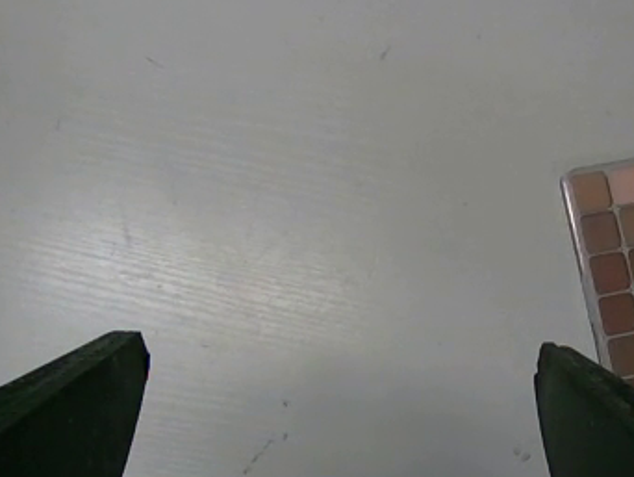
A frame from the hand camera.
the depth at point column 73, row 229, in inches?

Around 14.3 inches.

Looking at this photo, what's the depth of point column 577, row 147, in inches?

Roughly 14.5 inches from the viewpoint.

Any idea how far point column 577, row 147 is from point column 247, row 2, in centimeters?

18.5 centimeters or so.

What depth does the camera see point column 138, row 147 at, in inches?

Around 14.6 inches.

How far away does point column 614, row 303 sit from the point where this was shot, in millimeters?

Close to 354 millimeters.

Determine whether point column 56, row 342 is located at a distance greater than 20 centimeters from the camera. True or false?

true

